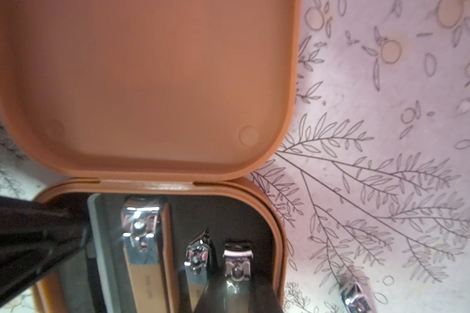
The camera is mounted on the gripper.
Would the grey file @ (102, 262) survive a crop that discards everything to the right of the gripper?
Options: no | yes
=> yes
If I tell you to grab whichever is farther right in the image, which do you take, the grey file @ (102, 262) or the pointed clipper @ (198, 262)?
Options: the grey file | the pointed clipper
=> the pointed clipper
